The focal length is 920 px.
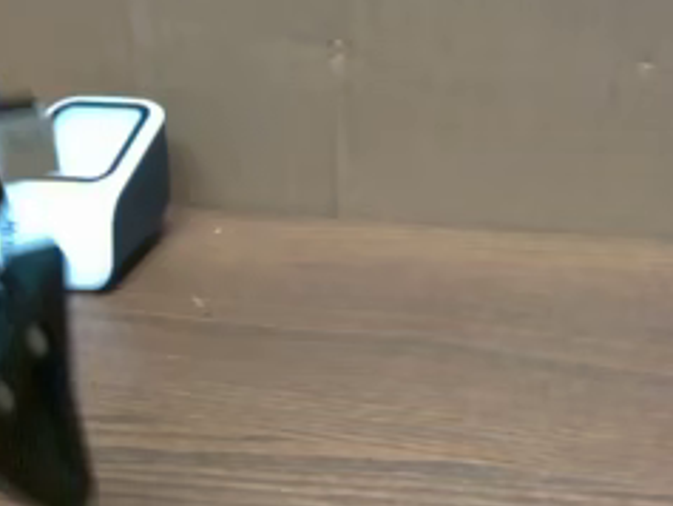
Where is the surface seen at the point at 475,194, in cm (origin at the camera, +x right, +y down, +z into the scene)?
(9.2, -3.9, 62.6)

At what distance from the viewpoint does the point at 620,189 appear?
1.970 ft

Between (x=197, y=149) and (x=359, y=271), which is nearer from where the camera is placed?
(x=359, y=271)

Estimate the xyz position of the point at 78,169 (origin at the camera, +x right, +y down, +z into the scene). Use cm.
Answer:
(-16.0, -5.2, 56.0)

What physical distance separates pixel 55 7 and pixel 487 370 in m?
0.40

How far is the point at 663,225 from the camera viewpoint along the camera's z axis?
0.60 meters

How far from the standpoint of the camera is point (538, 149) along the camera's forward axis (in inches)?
23.72

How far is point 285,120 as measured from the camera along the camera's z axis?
0.64 meters

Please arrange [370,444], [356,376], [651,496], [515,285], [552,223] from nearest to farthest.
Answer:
[651,496], [370,444], [356,376], [515,285], [552,223]

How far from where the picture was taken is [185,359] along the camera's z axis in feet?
1.59

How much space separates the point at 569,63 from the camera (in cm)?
57.5

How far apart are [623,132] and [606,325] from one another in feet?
0.46

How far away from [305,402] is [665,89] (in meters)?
0.30

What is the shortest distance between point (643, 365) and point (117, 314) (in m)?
0.29

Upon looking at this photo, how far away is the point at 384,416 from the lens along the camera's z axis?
0.44 meters

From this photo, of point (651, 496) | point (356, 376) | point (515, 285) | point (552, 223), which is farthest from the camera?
point (552, 223)

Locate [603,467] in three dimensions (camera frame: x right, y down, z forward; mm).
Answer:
(113, 92, 402)

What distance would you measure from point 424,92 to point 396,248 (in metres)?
0.10

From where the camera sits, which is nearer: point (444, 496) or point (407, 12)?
point (444, 496)

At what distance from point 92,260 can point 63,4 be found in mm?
211

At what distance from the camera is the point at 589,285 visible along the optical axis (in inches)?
21.77

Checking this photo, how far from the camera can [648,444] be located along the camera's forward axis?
41.6 centimetres
